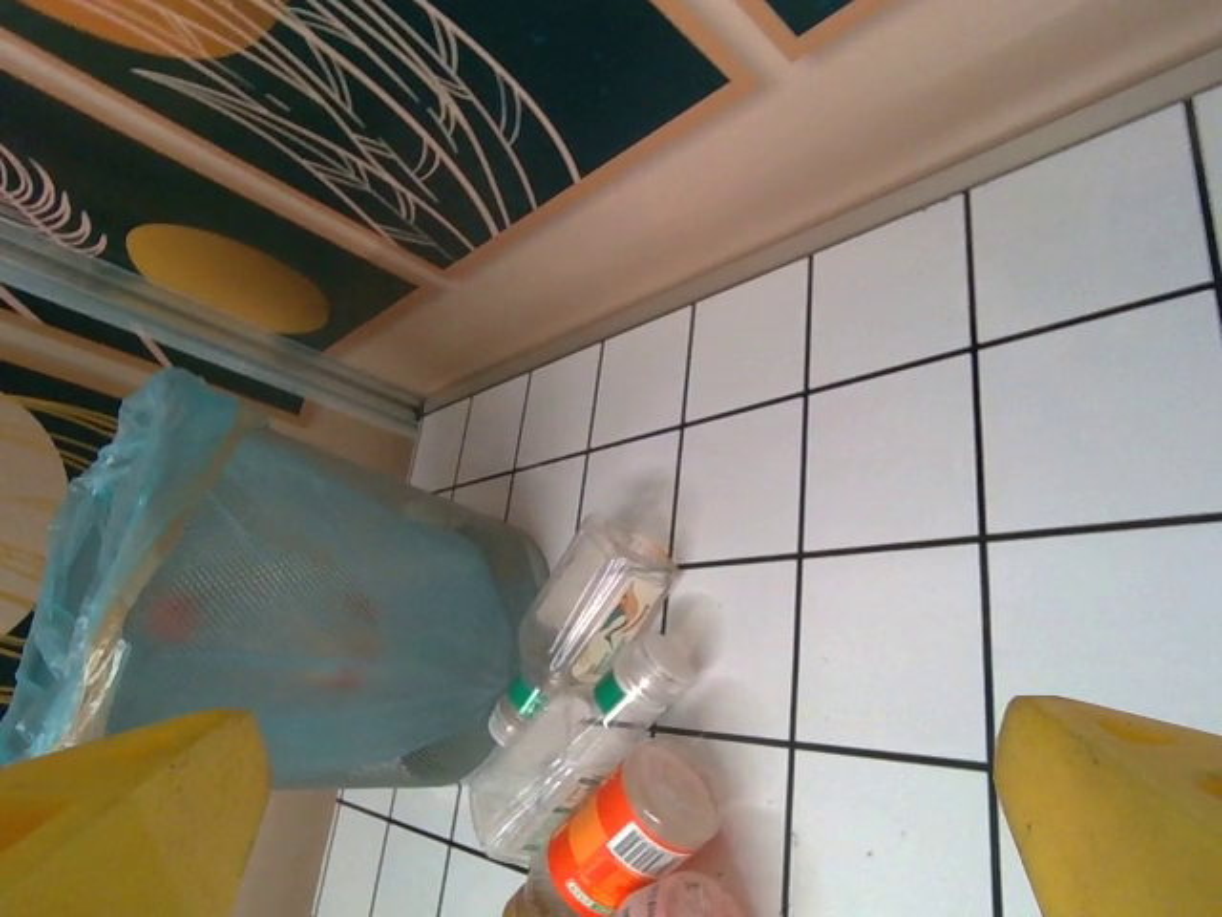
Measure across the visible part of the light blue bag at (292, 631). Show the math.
True size ≈ 33.8 cm
Edge pixels: (48, 553), (497, 697)
Size in the image = sqrt((497 - 48)^2 + (697 - 553)^2) = 472 px
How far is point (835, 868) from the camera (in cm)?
35.2
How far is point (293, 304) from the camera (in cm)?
72.7
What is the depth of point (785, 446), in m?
0.453
